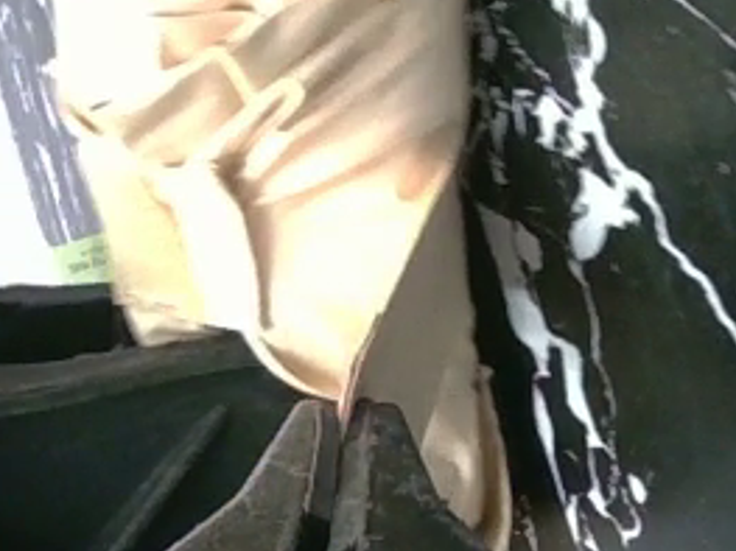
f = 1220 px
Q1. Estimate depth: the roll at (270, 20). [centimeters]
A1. 17.3

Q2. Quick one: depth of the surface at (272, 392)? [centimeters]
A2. 20.4

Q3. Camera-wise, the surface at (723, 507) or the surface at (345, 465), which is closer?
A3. surface at (345, 465)

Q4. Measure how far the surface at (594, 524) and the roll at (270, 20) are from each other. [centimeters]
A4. 10.1

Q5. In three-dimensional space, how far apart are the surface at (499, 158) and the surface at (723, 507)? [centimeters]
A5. 6.8

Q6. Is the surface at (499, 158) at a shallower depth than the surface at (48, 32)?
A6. Yes.

